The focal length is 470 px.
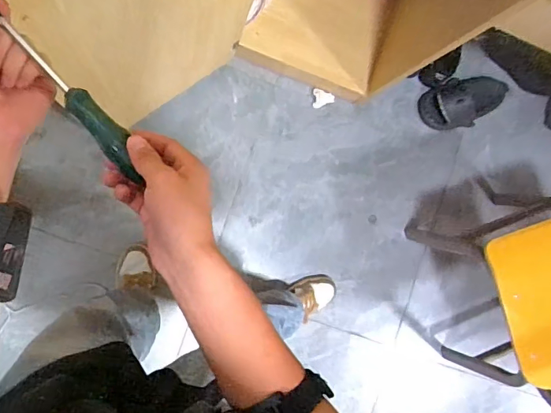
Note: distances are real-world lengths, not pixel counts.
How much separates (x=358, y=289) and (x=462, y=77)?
664mm

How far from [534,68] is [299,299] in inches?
36.00

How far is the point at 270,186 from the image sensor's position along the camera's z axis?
4.281ft

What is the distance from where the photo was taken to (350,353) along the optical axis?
135.0cm

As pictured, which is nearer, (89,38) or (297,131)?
(89,38)

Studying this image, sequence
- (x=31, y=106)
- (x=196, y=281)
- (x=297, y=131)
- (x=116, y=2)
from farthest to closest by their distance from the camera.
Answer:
1. (x=297, y=131)
2. (x=116, y=2)
3. (x=31, y=106)
4. (x=196, y=281)

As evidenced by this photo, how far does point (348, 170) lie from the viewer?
4.475 ft

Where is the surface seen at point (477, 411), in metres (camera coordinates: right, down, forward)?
(0.589, 0.598, 1.398)

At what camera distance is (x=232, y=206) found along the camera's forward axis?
1.293 metres

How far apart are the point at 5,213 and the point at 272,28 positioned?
3.452 ft

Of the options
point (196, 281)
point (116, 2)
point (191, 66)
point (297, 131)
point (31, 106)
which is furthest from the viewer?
point (297, 131)

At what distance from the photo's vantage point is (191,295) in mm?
355

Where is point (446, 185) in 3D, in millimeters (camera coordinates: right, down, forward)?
(493, -60, 1381)

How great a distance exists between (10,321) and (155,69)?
2.422ft

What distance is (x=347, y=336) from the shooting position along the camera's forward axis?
52.75 inches

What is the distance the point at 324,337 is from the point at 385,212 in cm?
40.0

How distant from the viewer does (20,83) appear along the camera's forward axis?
422 mm

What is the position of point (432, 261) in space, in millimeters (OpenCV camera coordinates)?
(449, 157, 1369)

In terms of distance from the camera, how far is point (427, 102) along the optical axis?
138.0 cm

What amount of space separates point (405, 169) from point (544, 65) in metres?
0.463

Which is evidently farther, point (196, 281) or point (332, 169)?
point (332, 169)

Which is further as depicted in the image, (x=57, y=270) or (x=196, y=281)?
(x=57, y=270)

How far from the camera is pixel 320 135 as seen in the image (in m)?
1.356
